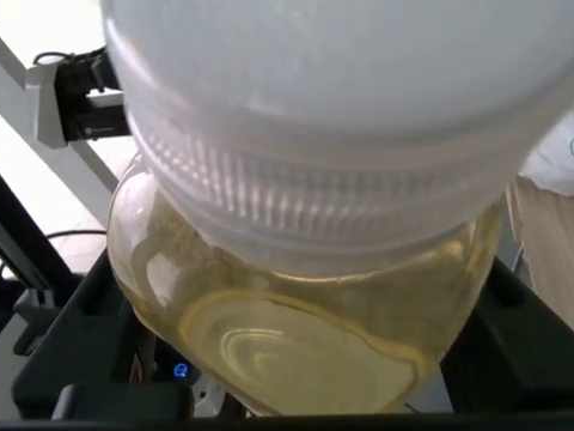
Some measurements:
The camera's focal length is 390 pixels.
Question: Camera-to-point at (530, 180) range, in inches?
Answer: Approx. 20 inches.

Question: So is the point at (537, 248) further from the camera than 30 inches, would you say? Answer yes or no.
Answer: No.

Question: Based on this photo, what's the distance between the point at (537, 248) and the point at (17, 263), in inches?
Answer: Approx. 21 inches.

Question: Which is at a greater distance from the camera, the point at (17, 263) or the point at (98, 280)?
Answer: The point at (17, 263).

Question: how far is the point at (69, 89) from the point at (65, 360) in real life
(Unit: inches)
Answer: Approx. 21 inches.

